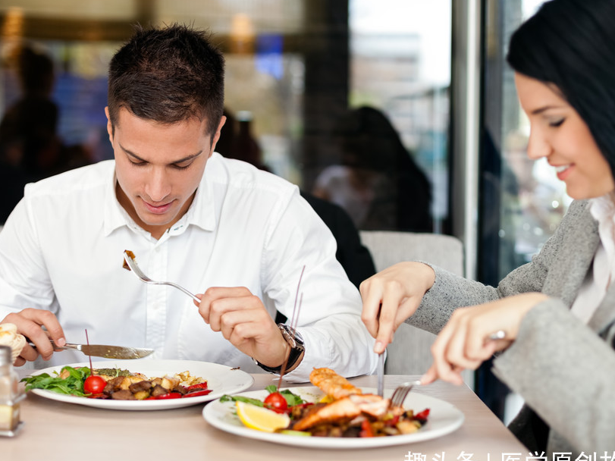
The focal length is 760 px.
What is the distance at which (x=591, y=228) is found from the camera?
1.28 meters

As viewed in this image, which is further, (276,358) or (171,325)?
(171,325)

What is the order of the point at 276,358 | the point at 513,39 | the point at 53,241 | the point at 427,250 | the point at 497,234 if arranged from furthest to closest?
the point at 497,234
the point at 427,250
the point at 53,241
the point at 276,358
the point at 513,39

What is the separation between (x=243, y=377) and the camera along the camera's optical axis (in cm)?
136

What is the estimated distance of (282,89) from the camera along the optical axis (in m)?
3.19

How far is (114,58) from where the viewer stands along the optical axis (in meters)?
1.70

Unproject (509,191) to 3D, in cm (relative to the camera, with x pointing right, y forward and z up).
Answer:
(77, 290, 15)

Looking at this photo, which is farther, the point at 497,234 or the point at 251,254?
the point at 497,234

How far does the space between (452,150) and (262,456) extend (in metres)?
2.38

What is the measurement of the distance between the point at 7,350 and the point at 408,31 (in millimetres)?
2516

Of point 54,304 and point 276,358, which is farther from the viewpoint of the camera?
point 54,304

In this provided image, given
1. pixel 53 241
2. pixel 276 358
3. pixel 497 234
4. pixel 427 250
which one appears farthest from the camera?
pixel 497 234

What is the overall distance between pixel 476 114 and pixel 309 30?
2.56 ft

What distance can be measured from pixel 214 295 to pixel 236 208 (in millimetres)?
613

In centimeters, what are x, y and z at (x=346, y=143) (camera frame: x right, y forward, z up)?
(17, 319, 37)

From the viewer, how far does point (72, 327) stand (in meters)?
1.89

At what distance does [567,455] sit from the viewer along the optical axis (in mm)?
1142

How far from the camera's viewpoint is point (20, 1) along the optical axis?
317 centimetres

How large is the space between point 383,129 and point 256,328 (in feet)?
6.48

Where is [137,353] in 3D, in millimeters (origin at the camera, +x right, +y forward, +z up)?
(-334, 1482, -242)

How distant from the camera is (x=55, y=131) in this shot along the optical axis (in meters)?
3.18

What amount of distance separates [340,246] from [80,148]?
1.49 metres

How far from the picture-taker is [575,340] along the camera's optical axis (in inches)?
37.7
